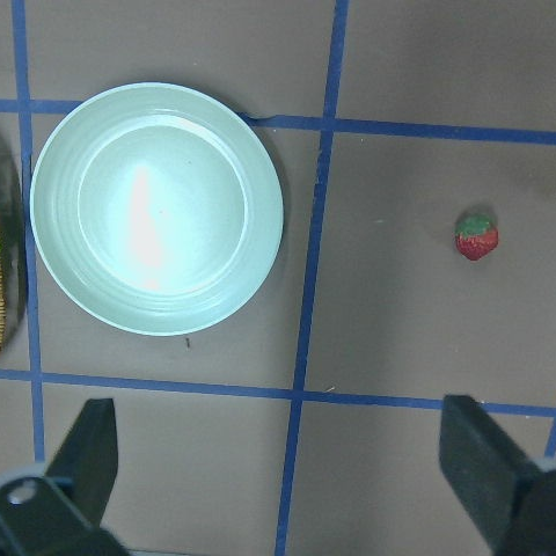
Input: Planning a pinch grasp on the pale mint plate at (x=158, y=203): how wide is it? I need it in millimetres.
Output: 196 mm.
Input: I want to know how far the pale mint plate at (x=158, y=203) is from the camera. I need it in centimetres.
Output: 44 cm.
